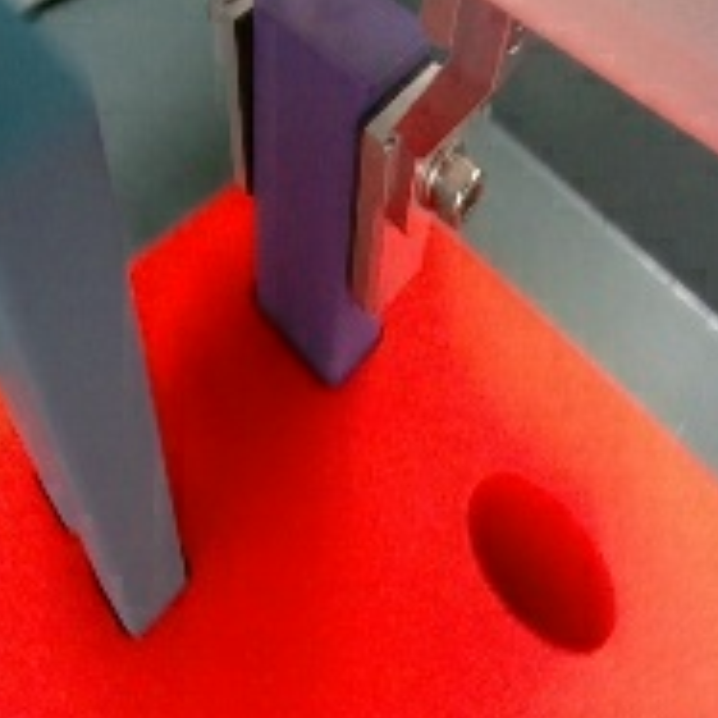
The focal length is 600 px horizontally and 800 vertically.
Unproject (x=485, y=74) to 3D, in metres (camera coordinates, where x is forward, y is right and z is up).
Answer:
(0.116, 0.024, 0.041)

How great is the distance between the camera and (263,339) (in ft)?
0.54

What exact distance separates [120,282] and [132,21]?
281 millimetres

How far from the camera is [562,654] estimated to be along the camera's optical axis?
140 mm

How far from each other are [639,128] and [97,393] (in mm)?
248

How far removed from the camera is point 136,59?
0.29 metres

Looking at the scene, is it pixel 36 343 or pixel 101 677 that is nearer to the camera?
pixel 36 343

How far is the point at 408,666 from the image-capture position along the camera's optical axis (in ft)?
0.44

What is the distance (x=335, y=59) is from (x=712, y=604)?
0.13 metres

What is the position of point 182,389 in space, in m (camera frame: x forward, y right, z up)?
(0.156, -0.047, -0.006)

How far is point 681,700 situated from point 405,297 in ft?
0.32

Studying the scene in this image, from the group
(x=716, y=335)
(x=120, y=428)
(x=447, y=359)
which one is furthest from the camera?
(x=716, y=335)

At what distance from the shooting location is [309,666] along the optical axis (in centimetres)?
13.1

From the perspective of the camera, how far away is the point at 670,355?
248mm

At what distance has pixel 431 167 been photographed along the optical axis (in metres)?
0.12

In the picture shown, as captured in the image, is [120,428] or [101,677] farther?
[101,677]

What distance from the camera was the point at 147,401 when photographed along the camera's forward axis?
0.09 m

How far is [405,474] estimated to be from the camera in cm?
15.4

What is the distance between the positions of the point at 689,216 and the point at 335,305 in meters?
0.18

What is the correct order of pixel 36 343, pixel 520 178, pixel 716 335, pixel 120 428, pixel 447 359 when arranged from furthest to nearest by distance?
pixel 520 178, pixel 716 335, pixel 447 359, pixel 120 428, pixel 36 343

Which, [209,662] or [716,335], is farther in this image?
[716,335]

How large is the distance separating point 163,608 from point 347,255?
7.5cm

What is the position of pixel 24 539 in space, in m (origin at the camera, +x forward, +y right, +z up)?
(0.133, -0.078, -0.032)
